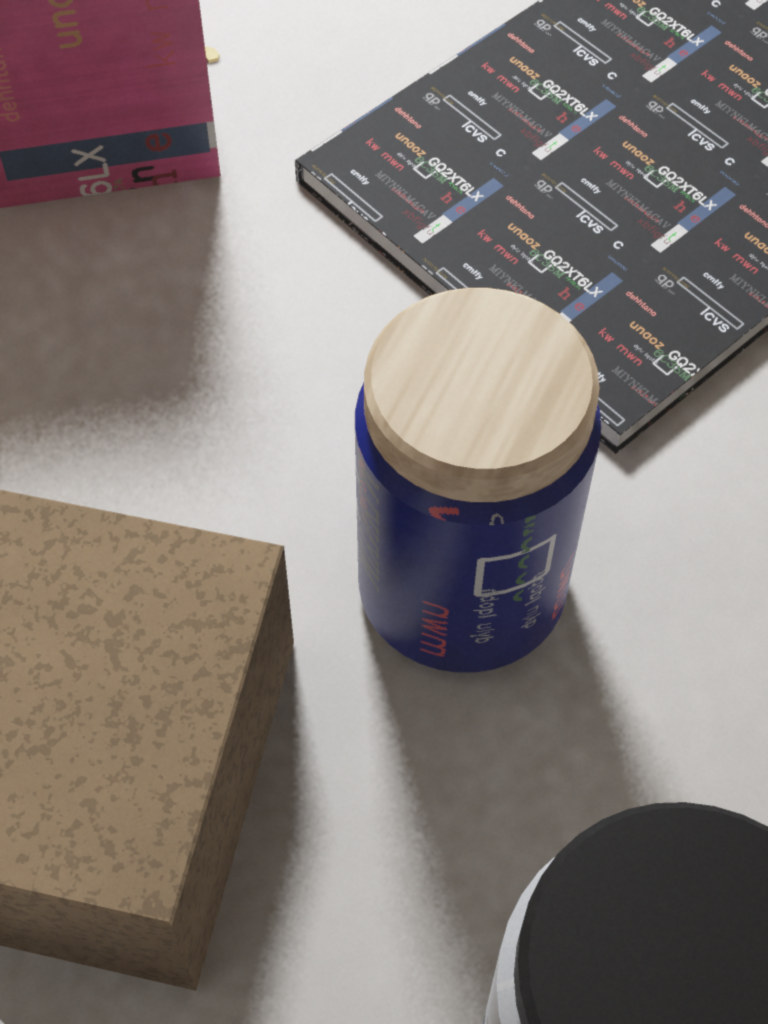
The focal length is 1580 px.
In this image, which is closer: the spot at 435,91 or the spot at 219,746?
The spot at 219,746.
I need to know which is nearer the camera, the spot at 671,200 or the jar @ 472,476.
The jar @ 472,476.
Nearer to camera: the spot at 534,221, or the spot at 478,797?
The spot at 478,797.
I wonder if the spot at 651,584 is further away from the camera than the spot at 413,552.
Yes.
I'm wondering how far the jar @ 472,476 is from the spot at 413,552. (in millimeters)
Approx. 44 mm.
